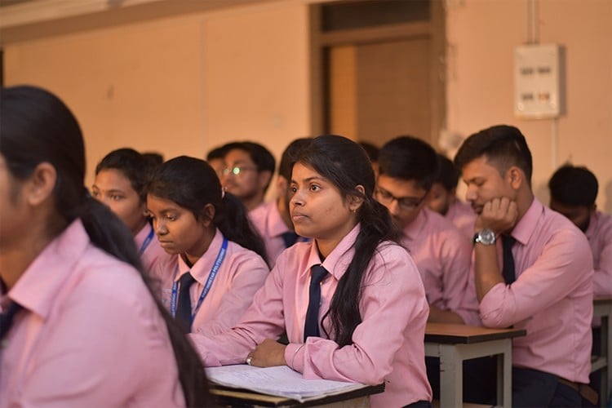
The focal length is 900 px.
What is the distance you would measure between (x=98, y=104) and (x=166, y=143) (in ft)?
2.87

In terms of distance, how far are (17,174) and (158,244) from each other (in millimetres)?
2182

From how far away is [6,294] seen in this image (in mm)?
1460

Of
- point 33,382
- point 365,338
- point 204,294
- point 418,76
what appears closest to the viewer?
point 33,382

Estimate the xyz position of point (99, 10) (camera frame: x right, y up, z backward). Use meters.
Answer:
(-1.47, 1.39, -6.41)

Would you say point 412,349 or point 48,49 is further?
point 48,49

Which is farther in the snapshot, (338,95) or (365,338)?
(338,95)

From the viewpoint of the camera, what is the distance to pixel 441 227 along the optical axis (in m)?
3.89

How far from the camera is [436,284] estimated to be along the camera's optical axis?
3.81m

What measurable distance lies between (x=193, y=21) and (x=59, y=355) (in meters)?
6.00

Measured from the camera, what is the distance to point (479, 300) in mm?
3287

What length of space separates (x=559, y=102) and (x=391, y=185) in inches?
81.3

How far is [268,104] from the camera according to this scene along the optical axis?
21.9ft

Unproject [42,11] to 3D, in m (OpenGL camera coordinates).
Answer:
(-1.95, 1.42, -6.61)

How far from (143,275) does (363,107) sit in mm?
5118

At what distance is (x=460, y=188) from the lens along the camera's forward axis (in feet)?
19.2

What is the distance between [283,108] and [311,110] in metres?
0.25

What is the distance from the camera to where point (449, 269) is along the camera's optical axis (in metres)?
3.79

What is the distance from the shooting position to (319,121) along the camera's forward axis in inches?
255

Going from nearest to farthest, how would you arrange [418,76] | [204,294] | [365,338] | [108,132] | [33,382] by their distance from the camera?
1. [33,382]
2. [365,338]
3. [204,294]
4. [418,76]
5. [108,132]

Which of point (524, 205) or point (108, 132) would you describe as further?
point (108, 132)

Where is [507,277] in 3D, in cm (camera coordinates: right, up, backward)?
(77, -28, -341)

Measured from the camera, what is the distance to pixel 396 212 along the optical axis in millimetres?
3789
